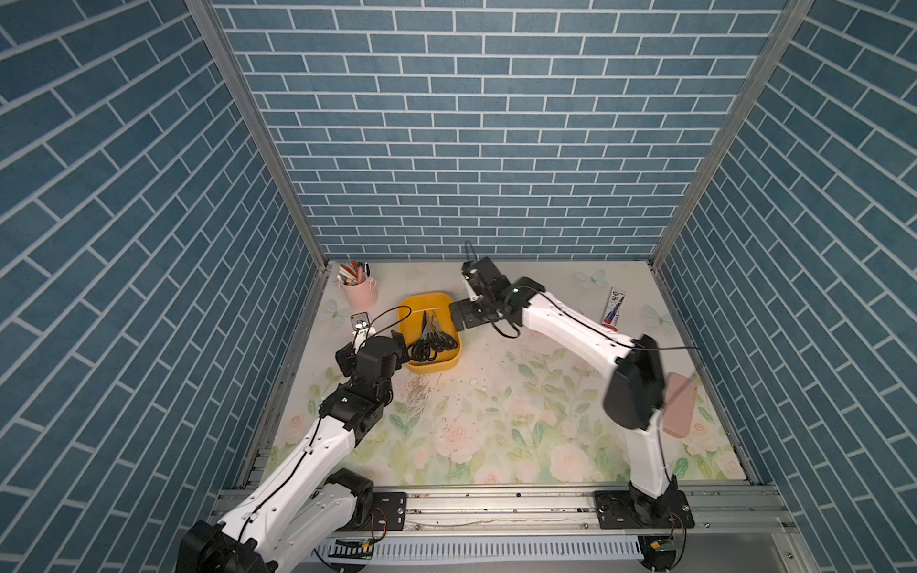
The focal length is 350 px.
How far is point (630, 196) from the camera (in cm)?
107.9
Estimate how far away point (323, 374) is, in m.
0.967
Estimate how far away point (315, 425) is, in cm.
53.2
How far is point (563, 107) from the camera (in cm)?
87.1
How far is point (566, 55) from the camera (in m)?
0.782
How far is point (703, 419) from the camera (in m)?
0.889
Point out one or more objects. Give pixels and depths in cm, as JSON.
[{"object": "pink pen holder cup", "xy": [363, 295], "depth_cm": 107.1}, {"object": "pens in pink cup", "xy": [354, 272], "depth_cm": 106.2}, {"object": "aluminium mounting rail", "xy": [738, 508], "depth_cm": 77.6}]
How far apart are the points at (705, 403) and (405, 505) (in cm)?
78.4
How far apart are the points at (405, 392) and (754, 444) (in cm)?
86.6
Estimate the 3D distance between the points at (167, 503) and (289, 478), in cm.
38.7
